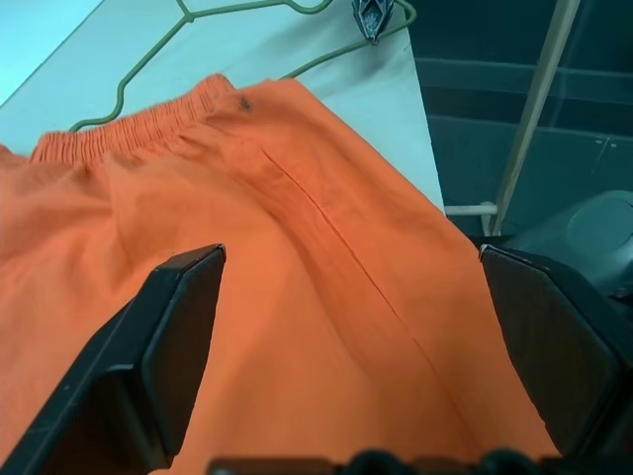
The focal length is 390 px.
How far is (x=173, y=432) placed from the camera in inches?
2.75

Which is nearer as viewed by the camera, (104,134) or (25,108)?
(104,134)

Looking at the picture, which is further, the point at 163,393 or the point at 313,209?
the point at 313,209

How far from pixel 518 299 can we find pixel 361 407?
82 mm

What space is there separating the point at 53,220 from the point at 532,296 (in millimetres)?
234

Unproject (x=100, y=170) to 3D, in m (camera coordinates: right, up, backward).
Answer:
(-0.135, 0.044, -0.239)

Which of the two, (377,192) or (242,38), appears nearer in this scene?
(377,192)

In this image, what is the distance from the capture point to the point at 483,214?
104.0 cm

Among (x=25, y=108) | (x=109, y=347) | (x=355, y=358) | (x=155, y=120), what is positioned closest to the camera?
(x=109, y=347)

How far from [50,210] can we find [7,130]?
192 millimetres

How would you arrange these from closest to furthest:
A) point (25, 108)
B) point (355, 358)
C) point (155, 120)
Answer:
point (355, 358)
point (155, 120)
point (25, 108)

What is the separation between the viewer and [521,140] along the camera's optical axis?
80.2 cm

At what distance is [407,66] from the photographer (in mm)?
298

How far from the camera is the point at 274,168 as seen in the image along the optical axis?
210 millimetres

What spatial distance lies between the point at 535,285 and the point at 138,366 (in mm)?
77

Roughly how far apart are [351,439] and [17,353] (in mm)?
156

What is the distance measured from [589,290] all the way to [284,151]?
171 mm

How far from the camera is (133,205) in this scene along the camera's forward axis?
0.196 metres

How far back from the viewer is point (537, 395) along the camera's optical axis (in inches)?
3.14

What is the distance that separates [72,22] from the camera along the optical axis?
1.586 feet

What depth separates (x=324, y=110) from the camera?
227 millimetres

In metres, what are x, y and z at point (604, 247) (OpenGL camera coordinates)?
(0.243, -0.006, -0.325)

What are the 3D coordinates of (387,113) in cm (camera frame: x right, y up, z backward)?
(4.8, 8.8, -26.7)
